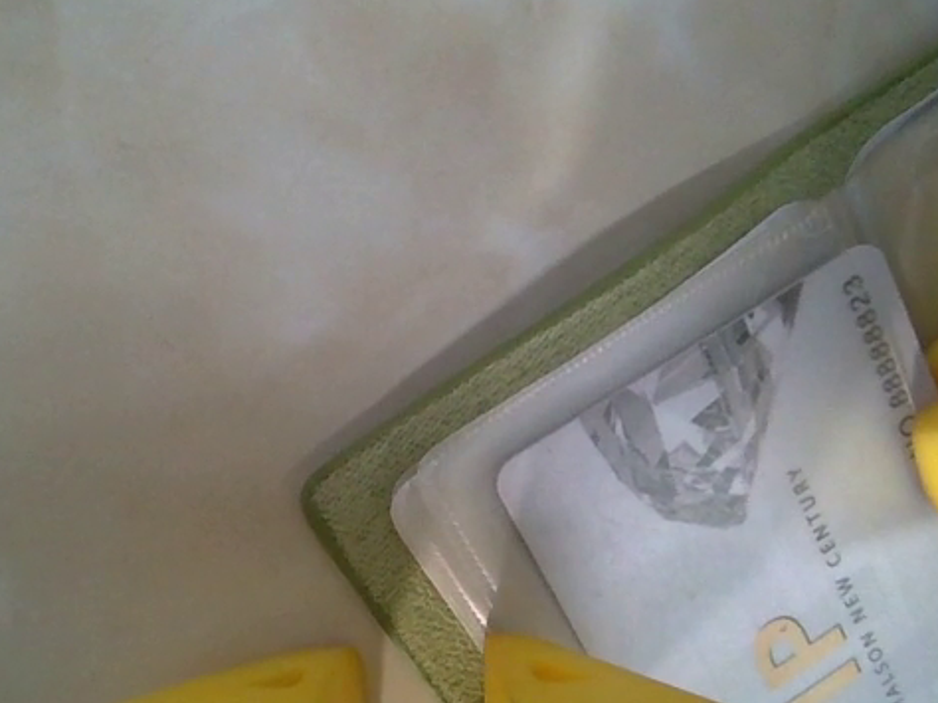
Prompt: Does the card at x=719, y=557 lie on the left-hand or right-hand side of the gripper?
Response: right

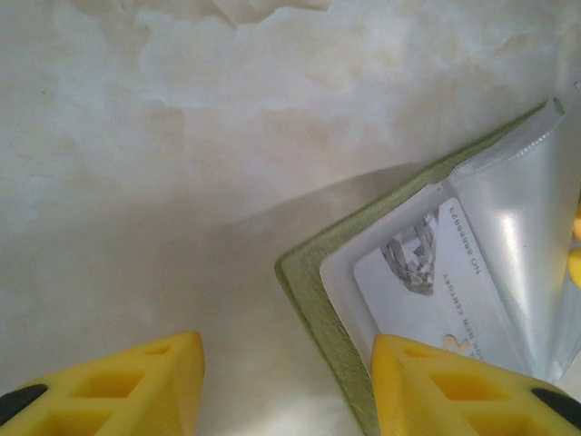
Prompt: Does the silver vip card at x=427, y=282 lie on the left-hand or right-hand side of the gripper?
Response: right

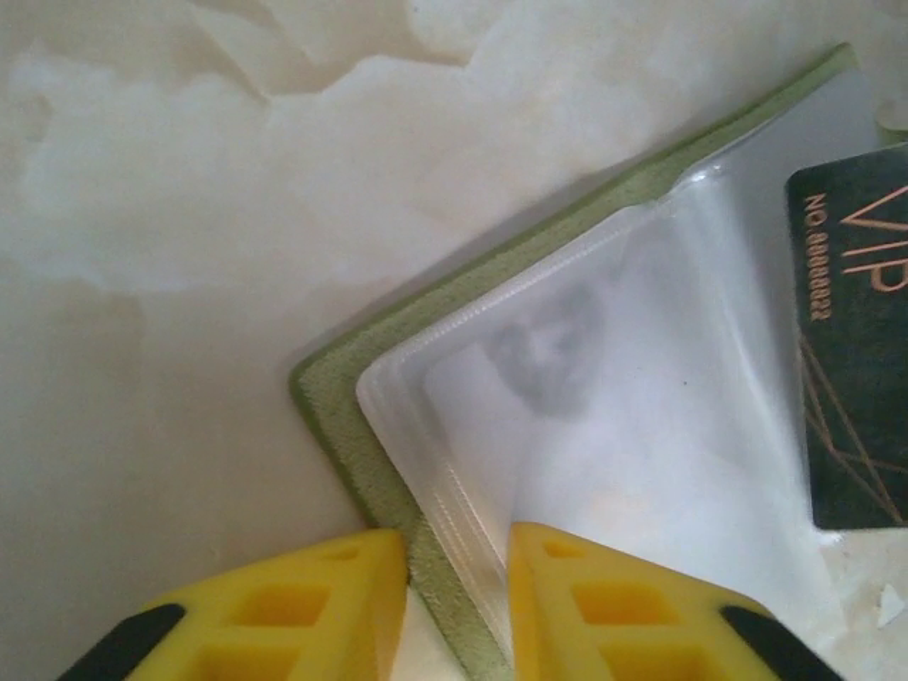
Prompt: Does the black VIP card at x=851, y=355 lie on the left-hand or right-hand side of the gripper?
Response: right

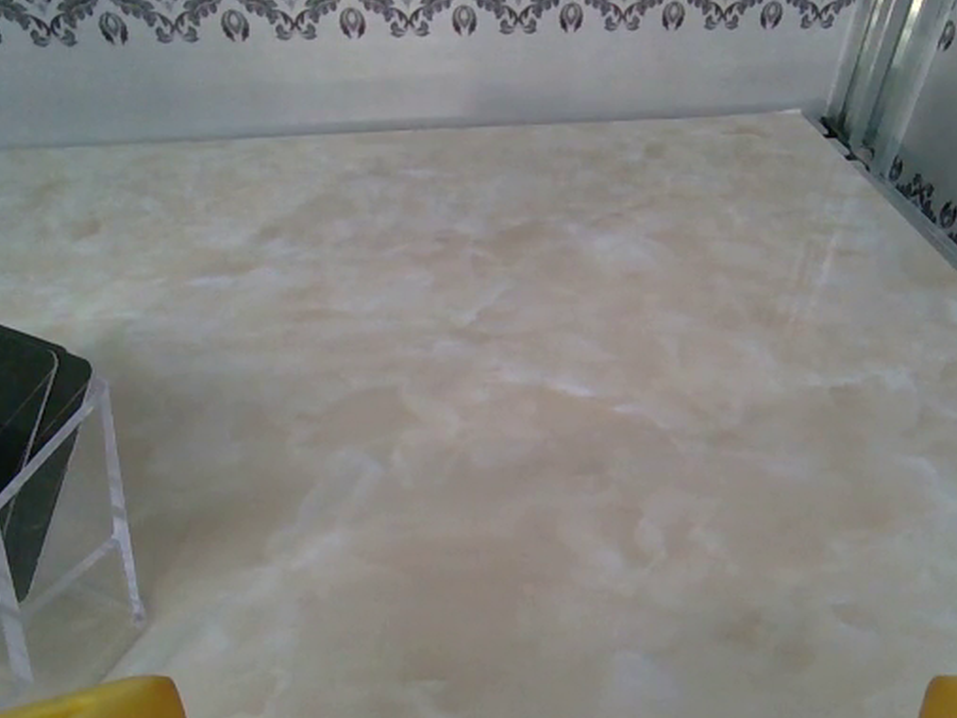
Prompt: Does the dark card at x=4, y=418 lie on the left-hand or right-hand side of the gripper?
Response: left

